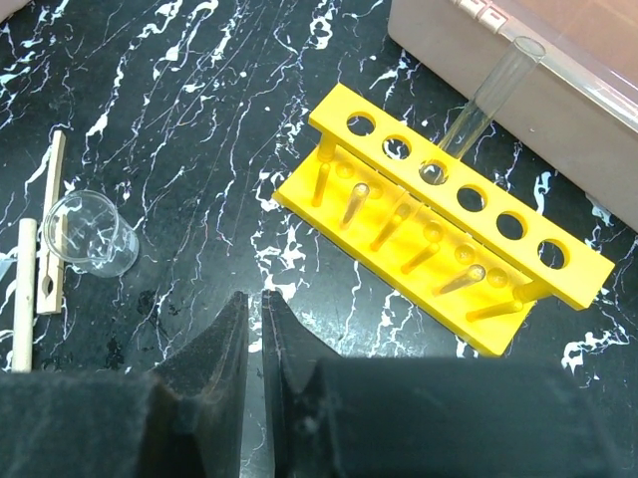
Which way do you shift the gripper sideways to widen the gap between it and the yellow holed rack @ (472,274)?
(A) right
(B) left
(B)

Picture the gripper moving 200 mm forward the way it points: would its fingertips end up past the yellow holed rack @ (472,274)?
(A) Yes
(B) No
(A)

